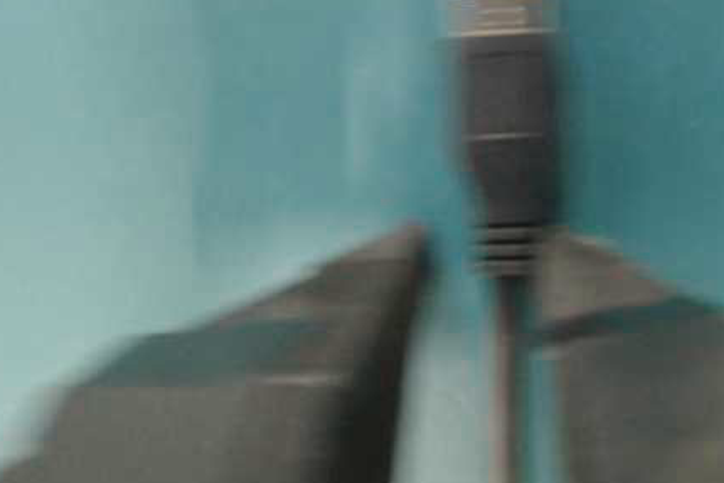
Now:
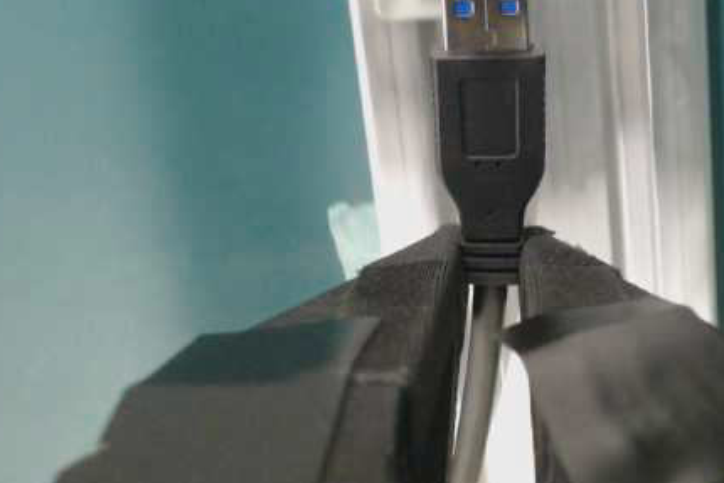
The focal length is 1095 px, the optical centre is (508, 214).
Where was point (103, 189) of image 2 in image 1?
[459, 429]
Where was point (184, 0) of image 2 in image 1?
[590, 224]
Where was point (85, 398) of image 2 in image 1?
out of view
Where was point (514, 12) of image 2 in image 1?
moved
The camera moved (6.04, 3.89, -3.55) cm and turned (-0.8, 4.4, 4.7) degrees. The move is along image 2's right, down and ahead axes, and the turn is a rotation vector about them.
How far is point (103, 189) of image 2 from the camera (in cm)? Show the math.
Same point in image 1: (459, 429)
Lens distortion: small
Without the rotation = (459, 429) rotated by (0.8, -4.4, -4.7) degrees = (392, 421)
Disparity in x = 392 - 103 = 289 px
Pixels from centre = 392 - 508 = -116 px
Depth = (focal length * move right - pixels from centre * move ahead) / disparity = (1095 * 6.04 - (-116) * (-3.55)) / 289 = (6613.8 - 411.8) / 289 = 6202 / 289 = 21.5 cm
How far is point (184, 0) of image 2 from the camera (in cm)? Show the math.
Same point in image 1: (590, 224)
Lens distortion: small
Without the rotation = (590, 224) rotated by (0.8, -4.4, -4.7) degrees = (506, 205)
Disparity in x = 506 - 184 = 322 px
Pixels from centre = 506 - 508 = -2 px
Depth = (focal length * move right - pixels from centre * move ahead) / disparity = (1095 * 6.04 - (-2) * (-3.55)) / 322 = (6613.8 - 7.1) / 322 = 6606.7 / 322 = 20.5 cm
